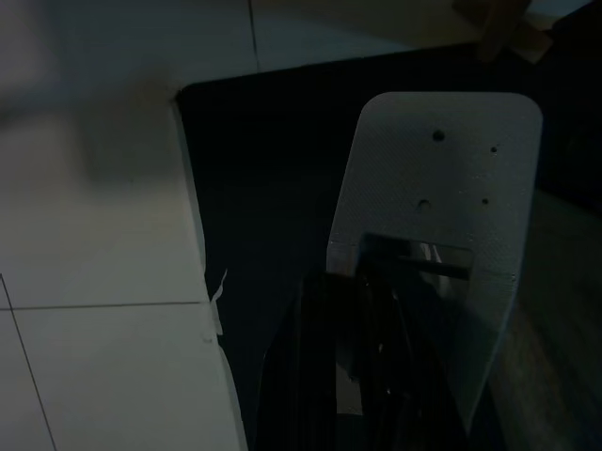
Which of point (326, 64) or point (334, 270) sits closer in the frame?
point (334, 270)

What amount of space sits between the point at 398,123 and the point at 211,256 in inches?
21.62

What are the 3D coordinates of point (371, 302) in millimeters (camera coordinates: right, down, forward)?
(15, 18, 88)

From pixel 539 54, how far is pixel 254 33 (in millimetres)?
407

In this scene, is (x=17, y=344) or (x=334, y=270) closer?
(x=334, y=270)

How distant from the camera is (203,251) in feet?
2.072

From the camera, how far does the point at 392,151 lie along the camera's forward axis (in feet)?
0.377

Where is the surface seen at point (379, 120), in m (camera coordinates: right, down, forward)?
(0.022, -0.032, 0.118)

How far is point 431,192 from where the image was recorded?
111 mm

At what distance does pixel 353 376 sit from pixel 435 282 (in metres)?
0.037

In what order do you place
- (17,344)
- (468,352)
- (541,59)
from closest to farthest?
(468,352) < (541,59) < (17,344)

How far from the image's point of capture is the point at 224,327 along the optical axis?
0.648 m

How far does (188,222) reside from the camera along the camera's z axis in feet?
2.041

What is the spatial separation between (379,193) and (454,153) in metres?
0.024

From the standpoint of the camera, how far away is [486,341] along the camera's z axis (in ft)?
0.335

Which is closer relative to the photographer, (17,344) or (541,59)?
(541,59)

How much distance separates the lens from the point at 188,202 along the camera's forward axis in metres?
0.619

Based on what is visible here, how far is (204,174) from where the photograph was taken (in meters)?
0.607

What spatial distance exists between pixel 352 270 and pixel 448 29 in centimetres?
55.1

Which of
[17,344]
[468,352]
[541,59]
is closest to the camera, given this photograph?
[468,352]

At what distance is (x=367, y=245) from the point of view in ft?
0.366

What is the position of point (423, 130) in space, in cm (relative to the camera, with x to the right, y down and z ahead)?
(3.5, -2.8, 11.4)

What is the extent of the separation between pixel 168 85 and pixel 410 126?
57.5 cm
